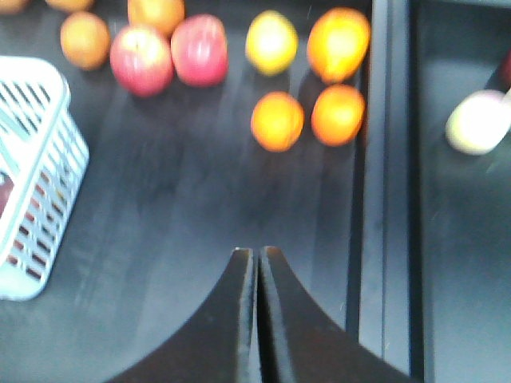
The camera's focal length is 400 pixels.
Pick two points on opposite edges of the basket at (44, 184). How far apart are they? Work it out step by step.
True span ~ 27.2 cm
Opposite edges: (44, 61), (44, 286)
Span in the image = 286 - 61 = 225 px
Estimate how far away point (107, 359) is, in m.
0.461
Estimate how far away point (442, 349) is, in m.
0.462
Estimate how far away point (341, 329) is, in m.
0.074
